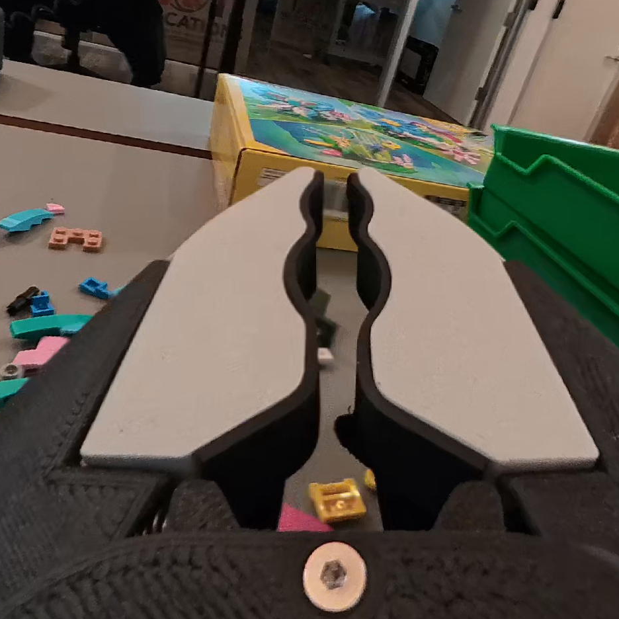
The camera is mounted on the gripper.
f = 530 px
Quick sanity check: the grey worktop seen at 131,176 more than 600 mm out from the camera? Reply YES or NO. NO.
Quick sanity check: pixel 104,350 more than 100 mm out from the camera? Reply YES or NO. NO.
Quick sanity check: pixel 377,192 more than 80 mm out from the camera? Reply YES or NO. YES.
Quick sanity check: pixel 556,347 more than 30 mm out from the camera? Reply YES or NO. YES.
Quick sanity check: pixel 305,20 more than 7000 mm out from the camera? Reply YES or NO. NO.
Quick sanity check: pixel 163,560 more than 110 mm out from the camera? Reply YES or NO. NO.
